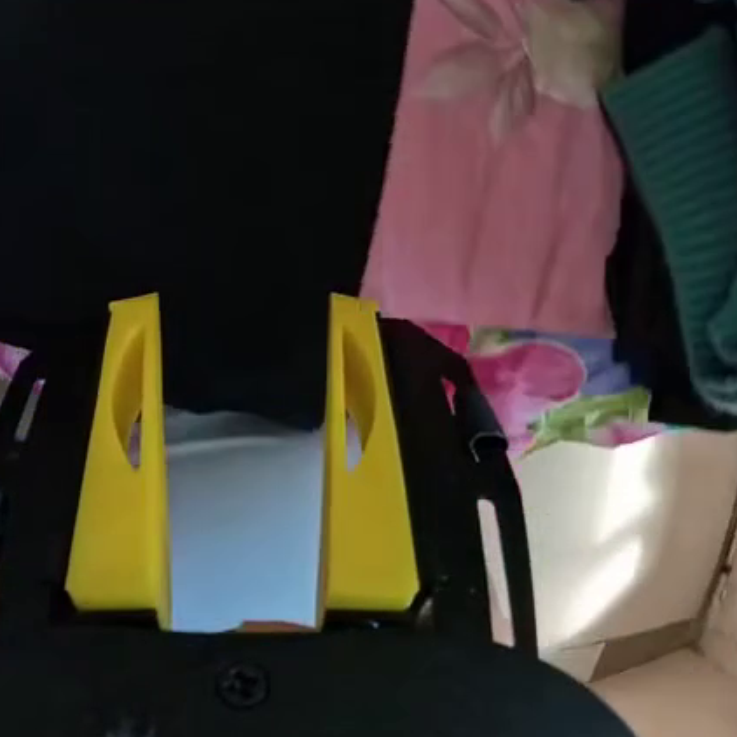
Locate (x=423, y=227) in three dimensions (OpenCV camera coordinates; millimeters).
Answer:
(28, -65, 229)

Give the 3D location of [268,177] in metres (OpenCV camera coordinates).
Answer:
(-0.043, -0.084, 0.203)

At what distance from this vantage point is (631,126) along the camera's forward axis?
23.7 cm

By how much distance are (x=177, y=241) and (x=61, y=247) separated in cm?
5.6

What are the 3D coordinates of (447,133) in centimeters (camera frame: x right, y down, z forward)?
(4.3, -11.2, 22.4)

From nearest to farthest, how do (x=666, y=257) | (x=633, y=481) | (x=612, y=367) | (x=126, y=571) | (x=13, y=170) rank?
(x=126, y=571)
(x=13, y=170)
(x=666, y=257)
(x=612, y=367)
(x=633, y=481)

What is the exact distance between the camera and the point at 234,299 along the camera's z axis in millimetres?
213

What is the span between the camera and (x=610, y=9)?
0.25 m

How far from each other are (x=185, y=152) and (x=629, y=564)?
1310 millimetres

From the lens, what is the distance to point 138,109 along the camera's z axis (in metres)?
0.18

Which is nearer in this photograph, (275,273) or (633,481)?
(275,273)

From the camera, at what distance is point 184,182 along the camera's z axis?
195 mm

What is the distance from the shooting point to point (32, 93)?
0.17 metres

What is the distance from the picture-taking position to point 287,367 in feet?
0.75

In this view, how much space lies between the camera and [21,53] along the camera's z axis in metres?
0.16

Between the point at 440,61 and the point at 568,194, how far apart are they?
0.320ft

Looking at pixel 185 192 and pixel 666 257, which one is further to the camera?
pixel 666 257

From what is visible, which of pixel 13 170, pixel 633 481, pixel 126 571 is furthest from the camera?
pixel 633 481

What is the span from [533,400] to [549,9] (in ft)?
0.77

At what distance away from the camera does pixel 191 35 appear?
0.598 feet

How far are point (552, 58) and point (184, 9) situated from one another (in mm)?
201

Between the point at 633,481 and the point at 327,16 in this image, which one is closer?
the point at 327,16

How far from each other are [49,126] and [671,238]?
314 millimetres
